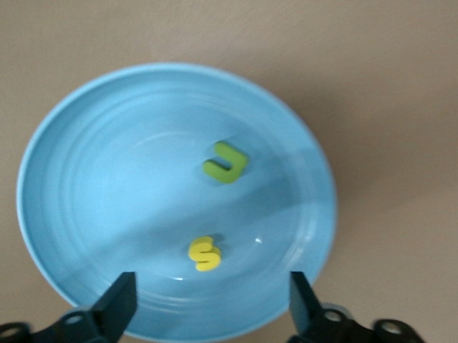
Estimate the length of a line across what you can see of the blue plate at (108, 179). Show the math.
Actual size ~ 19.3 cm
Edges: (38, 127), (316, 277)
Apparent size = sqrt((316 - 38)**2 + (277 - 127)**2) = 316 px
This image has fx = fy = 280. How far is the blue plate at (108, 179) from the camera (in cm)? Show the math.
Distance from the camera = focal length * actual size / apparent size = 280 * 19.3 / 316 = 17.1 cm
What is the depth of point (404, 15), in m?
0.165
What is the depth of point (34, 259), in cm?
17.9
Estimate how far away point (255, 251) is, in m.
0.205
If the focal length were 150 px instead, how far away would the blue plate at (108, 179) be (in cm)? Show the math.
Distance from the camera = focal length * actual size / apparent size = 150 * 19.3 / 316 = 9.2 cm
